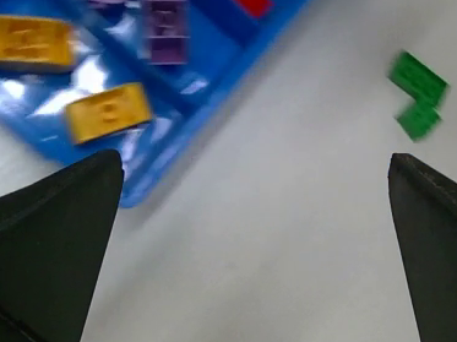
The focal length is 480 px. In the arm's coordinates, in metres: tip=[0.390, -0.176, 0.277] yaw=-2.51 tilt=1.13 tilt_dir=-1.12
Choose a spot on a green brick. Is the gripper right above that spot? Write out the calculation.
Green brick: pixel (408, 72)
Where the gripper would land: (147, 193)
Gap right in the picture ~ 0.252 m
Gap up in the picture ~ 0.124 m
Picture right, in the arm's axes = (cos(yaw), sin(yaw)) = (cos(-2.51), sin(-2.51)) = (-0.807, -0.590)
Picture up, in the arm's axes = (-sin(yaw), cos(yaw)) = (0.590, -0.807)
Move = gap right * picture right + gap up * picture up = 0.252 * (-0.807, -0.590) + 0.124 * (0.590, -0.807) = (-0.130, -0.249) m
Goal = tip + move = (0.390, -0.176) + (-0.130, -0.249) = (0.260, -0.425) m
Length of the move = sqrt((-0.130)**2 + (-0.249)**2) = 0.281 m
Lined up (within 0.02 m)? 0.281 >= 0.02, so no
